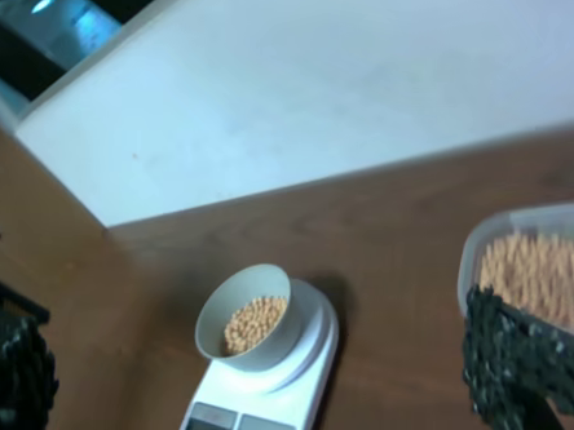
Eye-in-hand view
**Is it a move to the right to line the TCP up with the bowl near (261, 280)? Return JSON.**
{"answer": true}

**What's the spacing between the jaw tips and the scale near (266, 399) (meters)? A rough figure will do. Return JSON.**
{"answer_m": 0.37}

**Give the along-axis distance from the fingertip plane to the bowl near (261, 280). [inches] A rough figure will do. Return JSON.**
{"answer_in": 13}

